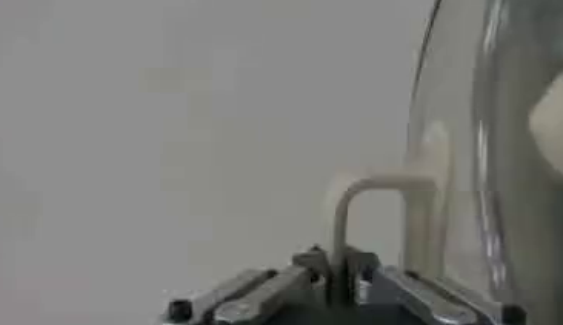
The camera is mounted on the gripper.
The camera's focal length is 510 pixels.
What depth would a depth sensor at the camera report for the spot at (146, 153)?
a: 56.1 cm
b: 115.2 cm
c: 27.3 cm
a
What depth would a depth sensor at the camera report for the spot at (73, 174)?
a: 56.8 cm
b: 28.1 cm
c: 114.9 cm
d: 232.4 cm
a
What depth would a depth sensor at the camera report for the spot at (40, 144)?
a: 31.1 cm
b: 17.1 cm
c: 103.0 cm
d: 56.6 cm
d
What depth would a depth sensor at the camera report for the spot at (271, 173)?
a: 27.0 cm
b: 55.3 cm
b
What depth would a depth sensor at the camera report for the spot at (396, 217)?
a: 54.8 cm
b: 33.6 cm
a
